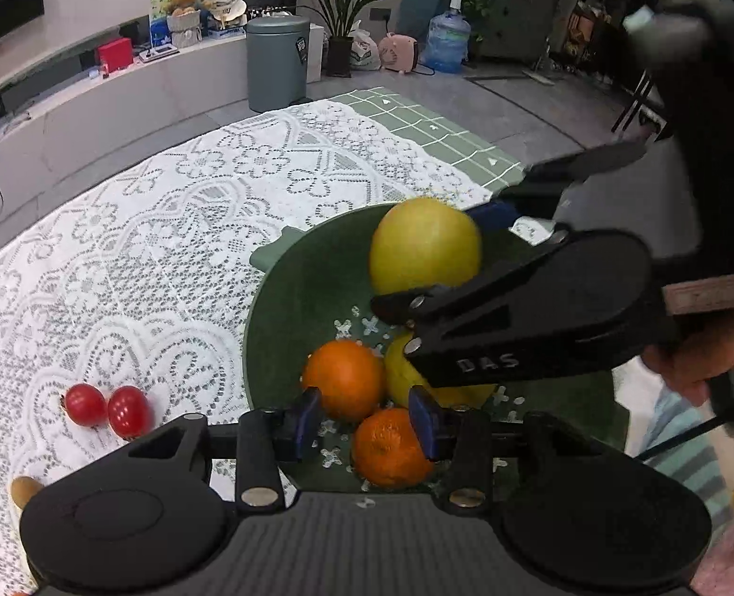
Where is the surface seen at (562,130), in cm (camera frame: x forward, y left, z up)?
(168.4, -115.1, 99.8)

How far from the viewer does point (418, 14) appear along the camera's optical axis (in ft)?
5.886

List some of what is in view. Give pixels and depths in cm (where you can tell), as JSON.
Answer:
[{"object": "green bowl", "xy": [311, 288], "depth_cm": 20.9}, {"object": "yellow fruit", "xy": [403, 378]}]

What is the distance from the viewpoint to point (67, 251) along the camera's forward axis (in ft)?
0.864

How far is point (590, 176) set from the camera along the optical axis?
12.6cm

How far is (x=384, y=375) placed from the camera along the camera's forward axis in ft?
0.551

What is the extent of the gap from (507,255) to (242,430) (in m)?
0.196

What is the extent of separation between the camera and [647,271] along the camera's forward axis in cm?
7.1

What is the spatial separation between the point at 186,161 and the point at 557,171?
15.17 inches

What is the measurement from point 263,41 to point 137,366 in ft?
4.320

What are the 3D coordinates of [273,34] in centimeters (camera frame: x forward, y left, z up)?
(99.8, 33.8, 96.9)

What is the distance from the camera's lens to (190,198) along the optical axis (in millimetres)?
316

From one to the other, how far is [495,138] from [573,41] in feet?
11.602

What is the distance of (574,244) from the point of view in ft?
0.340

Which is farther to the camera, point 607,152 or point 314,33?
point 314,33

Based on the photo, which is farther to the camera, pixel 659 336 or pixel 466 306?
pixel 466 306

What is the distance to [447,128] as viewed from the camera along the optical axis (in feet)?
1.571

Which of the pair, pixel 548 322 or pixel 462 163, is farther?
pixel 462 163
